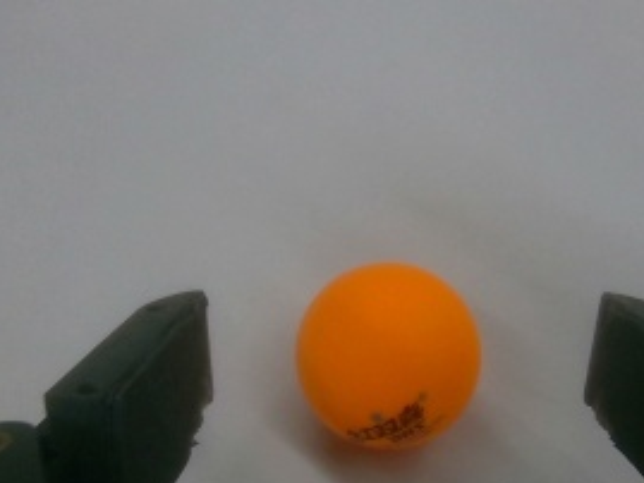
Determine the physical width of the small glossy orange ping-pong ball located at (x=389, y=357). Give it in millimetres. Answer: The physical width of the small glossy orange ping-pong ball located at (x=389, y=357) comes out to 37 millimetres.
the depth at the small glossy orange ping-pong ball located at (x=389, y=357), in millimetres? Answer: In camera coordinates, the small glossy orange ping-pong ball located at (x=389, y=357) has a depth of 101 millimetres.
